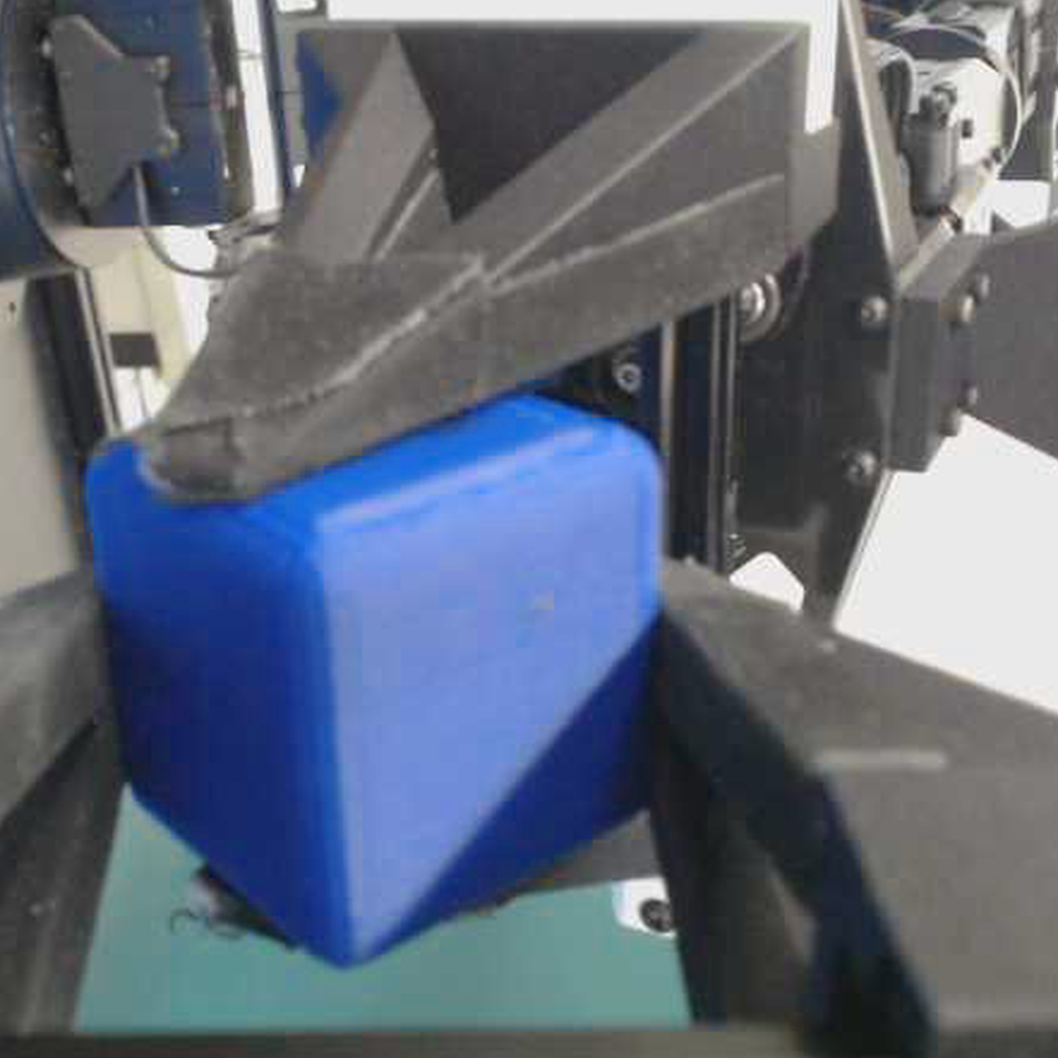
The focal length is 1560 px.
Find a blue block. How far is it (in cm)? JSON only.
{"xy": [382, 663], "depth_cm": 11.1}
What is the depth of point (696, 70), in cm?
16.3
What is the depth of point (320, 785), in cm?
11.8
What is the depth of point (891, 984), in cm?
8.1
